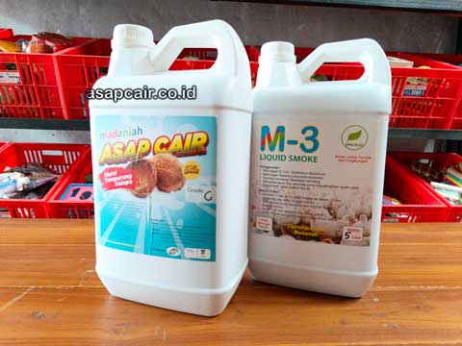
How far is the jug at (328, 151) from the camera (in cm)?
43.3
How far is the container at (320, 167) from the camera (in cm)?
43.3
